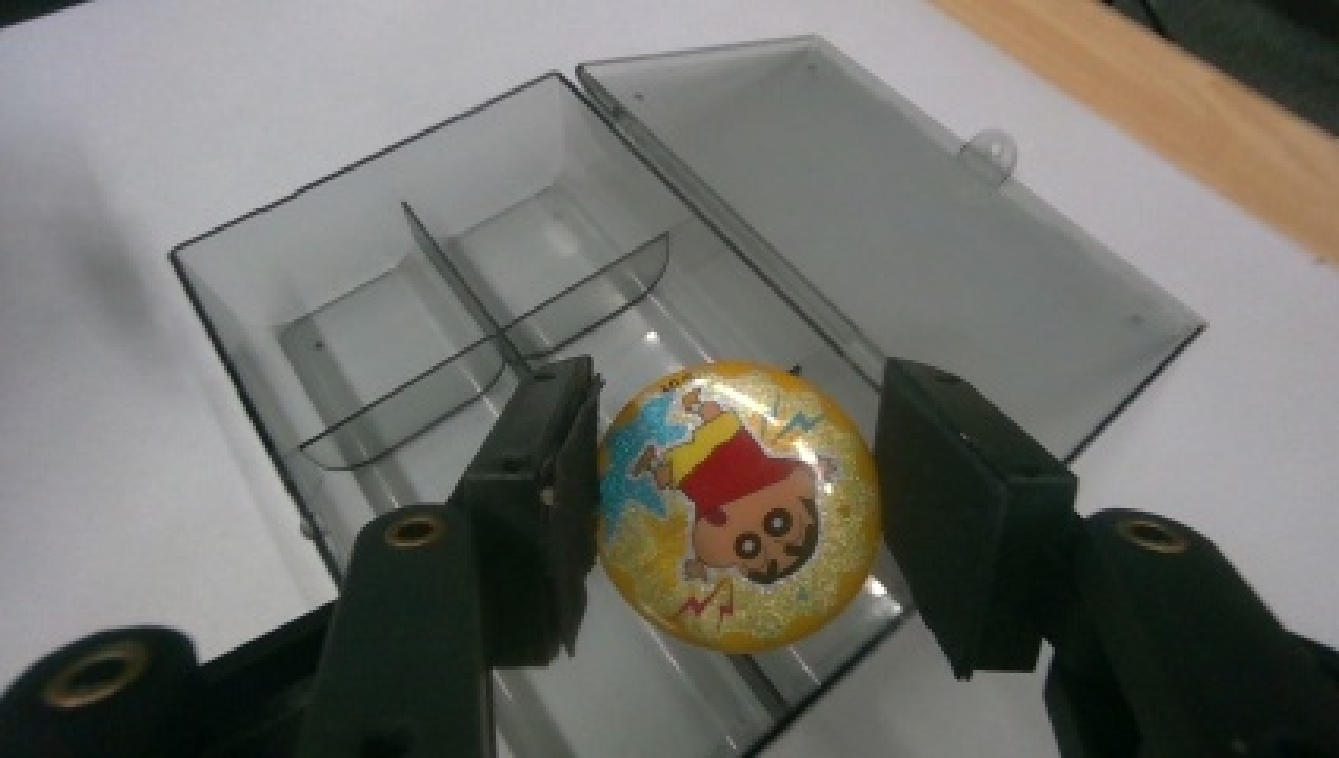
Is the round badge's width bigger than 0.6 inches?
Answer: Yes.
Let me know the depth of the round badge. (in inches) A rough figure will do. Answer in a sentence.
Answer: The camera is 3 inches from the round badge.
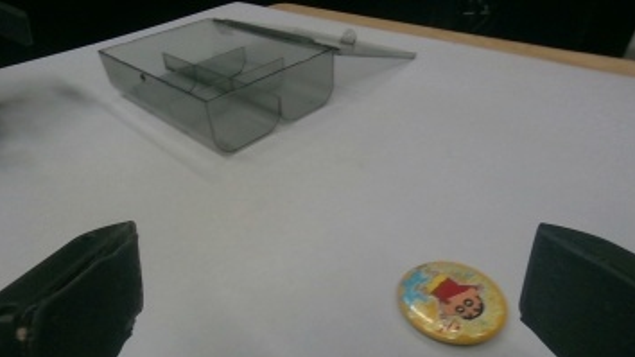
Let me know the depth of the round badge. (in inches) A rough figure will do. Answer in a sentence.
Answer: The camera is 7 inches from the round badge.
